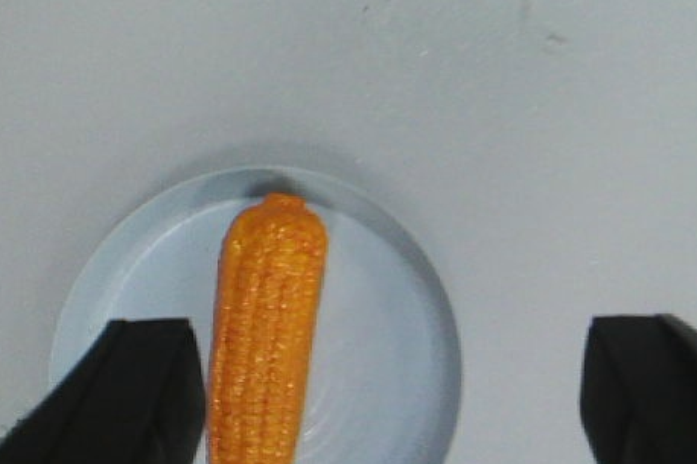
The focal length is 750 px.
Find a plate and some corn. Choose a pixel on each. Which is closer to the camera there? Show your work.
Plate: pixel (384, 385), depth ≈ 34.7 cm
Corn: pixel (276, 244), depth ≈ 31.5 cm
Comparison: 31.5 < 34.7
Closer to the camera: corn
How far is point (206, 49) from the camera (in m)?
0.367
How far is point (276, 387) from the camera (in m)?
0.315
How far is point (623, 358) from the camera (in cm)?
9.9
